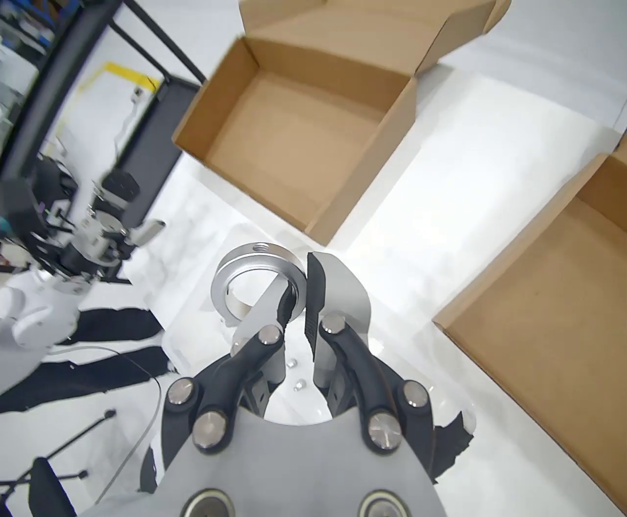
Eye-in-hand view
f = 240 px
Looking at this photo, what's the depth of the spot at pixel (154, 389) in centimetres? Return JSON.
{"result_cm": 118.9}
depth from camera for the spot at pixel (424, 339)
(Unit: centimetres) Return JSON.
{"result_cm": 27.1}
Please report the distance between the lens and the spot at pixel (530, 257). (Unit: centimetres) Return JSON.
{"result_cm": 24.1}
